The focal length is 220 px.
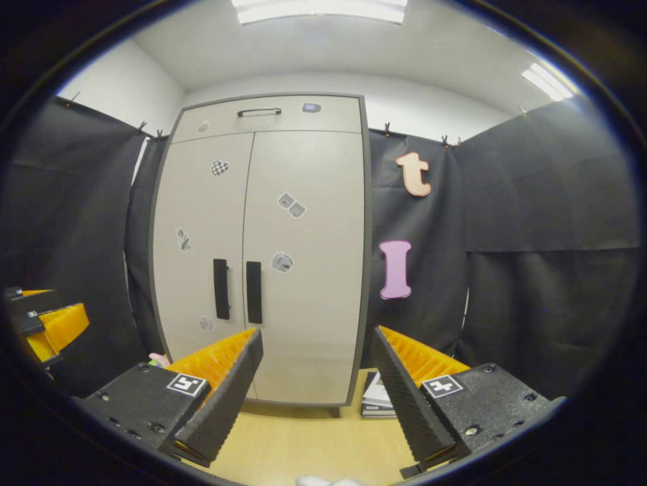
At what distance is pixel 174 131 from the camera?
441mm

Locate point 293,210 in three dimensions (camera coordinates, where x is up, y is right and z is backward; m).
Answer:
(0.078, -0.063, -0.447)

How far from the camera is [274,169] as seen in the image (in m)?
0.45

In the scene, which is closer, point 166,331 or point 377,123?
point 166,331

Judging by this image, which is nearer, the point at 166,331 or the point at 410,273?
the point at 166,331

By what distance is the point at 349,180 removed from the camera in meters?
0.46

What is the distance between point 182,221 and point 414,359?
52.4cm

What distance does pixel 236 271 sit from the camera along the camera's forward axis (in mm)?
438

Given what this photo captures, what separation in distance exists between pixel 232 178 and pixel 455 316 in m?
1.30

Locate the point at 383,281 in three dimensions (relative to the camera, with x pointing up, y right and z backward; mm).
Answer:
(-211, 290, -1007)

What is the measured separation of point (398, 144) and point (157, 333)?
1810mm

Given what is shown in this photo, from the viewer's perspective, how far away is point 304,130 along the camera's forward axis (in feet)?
1.52

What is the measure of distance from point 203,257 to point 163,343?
0.34m

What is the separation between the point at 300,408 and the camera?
579mm

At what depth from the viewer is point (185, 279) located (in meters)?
0.43

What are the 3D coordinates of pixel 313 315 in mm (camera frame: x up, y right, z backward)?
(-178, -20, -447)

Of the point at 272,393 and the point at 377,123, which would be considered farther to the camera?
the point at 377,123

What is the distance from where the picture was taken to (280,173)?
1.476 feet

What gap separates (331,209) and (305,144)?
7.41 inches

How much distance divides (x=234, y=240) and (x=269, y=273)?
0.11 m

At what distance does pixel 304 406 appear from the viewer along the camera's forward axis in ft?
1.55

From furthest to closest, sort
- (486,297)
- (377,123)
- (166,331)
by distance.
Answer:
(377,123) > (486,297) > (166,331)

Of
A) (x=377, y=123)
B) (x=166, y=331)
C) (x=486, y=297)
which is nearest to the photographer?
(x=166, y=331)
